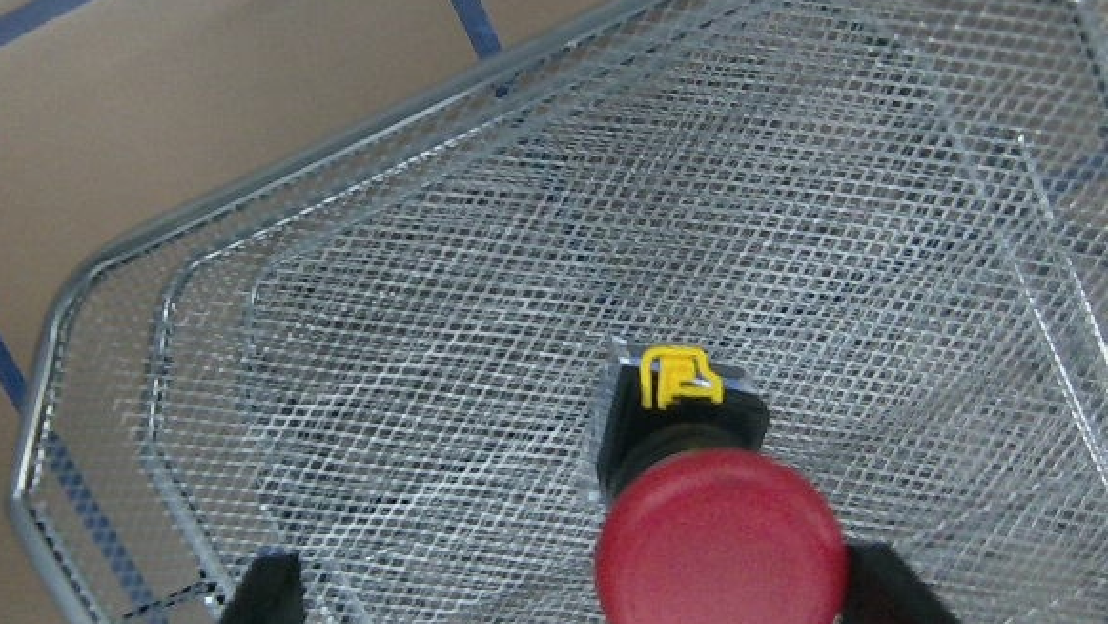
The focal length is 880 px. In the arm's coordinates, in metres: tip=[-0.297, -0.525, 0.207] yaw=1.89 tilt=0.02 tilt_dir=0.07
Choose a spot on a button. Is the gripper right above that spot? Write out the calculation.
Button: pixel (718, 565)
Where the gripper would land: (534, 338)
Offset right in the image ≈ 0.022 m
Offset up in the image ≈ 0.010 m, ignoring height (the point only appears below the landing spot because of the viewpoint)
Image right, in the arm's axes = (cos(yaw), sin(yaw)) = (cos(1.89), sin(1.89)) = (-0.314, 0.949)
Image up, in the arm's axes = (-sin(yaw), cos(yaw)) = (-0.949, -0.314)
Move = offset right × image right + offset up × image up = 0.022 × (-0.314, 0.949) + 0.010 × (-0.949, -0.314) = (-0.016, 0.018) m
New position = tip + move = (-0.297, -0.525) + (-0.016, 0.018) = (-0.313, -0.507) m
Length of the move = √((-0.016)² + 0.018²) = 0.024 m
Lined up (within 0.02 m)? 0.024 ≥ 0.02, so no
